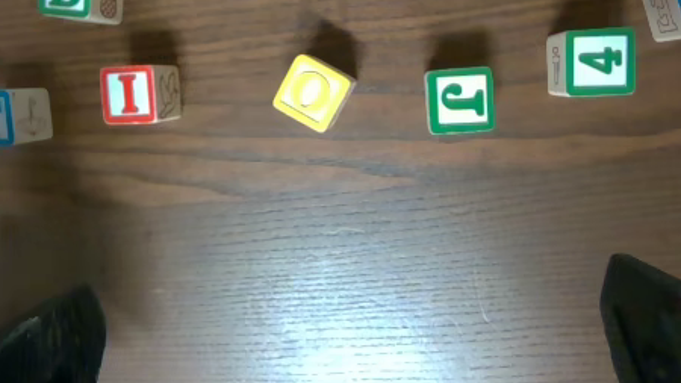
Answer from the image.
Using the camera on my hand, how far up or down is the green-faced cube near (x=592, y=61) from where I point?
Up 9 mm
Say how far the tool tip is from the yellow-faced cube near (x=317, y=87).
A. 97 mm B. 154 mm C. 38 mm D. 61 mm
B.
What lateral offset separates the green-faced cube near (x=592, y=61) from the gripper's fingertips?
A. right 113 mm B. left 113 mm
A.
